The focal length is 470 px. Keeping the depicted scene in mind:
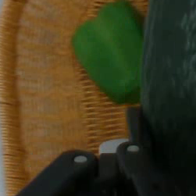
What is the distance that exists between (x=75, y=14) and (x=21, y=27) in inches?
2.24

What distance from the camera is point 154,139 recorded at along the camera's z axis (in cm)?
17.2

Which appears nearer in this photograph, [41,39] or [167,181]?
[167,181]

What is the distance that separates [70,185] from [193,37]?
0.062 m

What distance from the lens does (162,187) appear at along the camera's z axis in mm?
119

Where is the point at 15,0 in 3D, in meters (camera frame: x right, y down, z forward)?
(-0.075, -0.089, 0.428)

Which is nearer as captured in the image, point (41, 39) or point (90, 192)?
point (90, 192)

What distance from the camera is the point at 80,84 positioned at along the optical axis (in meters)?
0.463

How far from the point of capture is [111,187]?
14.6 centimetres

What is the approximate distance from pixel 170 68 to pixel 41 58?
0.309 meters

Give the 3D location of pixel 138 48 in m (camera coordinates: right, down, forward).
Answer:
(0.032, -0.039, 0.375)

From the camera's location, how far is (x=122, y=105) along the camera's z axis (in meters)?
0.431

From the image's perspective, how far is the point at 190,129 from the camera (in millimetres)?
166

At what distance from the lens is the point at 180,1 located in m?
0.151

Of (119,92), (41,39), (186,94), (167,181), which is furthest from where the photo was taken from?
(41,39)

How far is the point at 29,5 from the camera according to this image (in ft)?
1.454
